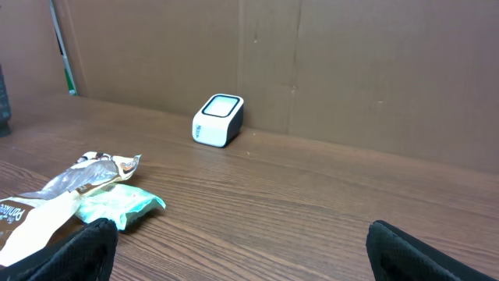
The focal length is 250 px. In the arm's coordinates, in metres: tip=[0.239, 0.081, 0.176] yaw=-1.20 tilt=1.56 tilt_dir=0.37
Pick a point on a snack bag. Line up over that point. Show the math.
Snack bag: pixel (35, 211)
Going straight down, the gripper lands: below the image
Error right in the image ≈ -0.263 m
Error up in the image ≈ 0.172 m
Image right, in the arm's axes = (cos(yaw), sin(yaw)) = (cos(-1.20), sin(-1.20)) = (0.362, -0.932)
Image up, in the arm's axes = (-sin(yaw), cos(yaw)) = (0.932, 0.362)
Move = error right × image right + error up × image up = -0.263 × (0.362, -0.932) + 0.172 × (0.932, 0.362) = (0.065, 0.307) m
Goal = tip + move = (0.239, 0.081) + (0.065, 0.307) = (0.304, 0.388) m
Distance to move = √(0.065² + 0.307²) = 0.314 m
Lined up to begin with (within 0.02 m)? 0.314 ≥ 0.02, so no
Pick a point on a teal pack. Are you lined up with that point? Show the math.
Teal pack: pixel (120, 204)
Going straight down, the gripper lands: below the image
Error right in the image ≈ -0.169 m
Error up in the image ≈ 0.199 m
Image right, in the arm's axes = (cos(yaw), sin(yaw)) = (cos(-1.20), sin(-1.20)) = (0.362, -0.932)
Image up, in the arm's axes = (-sin(yaw), cos(yaw)) = (0.932, 0.362)
Move = error right × image right + error up × image up = -0.169 × (0.362, -0.932) + 0.199 × (0.932, 0.362) = (0.124, 0.230) m
Goal = tip + move = (0.239, 0.081) + (0.124, 0.230) = (0.363, 0.311) m
Distance to move = √(0.124² + 0.230²) = 0.261 m
Lined up (within 0.02 m)? 0.261 ≥ 0.02, so no
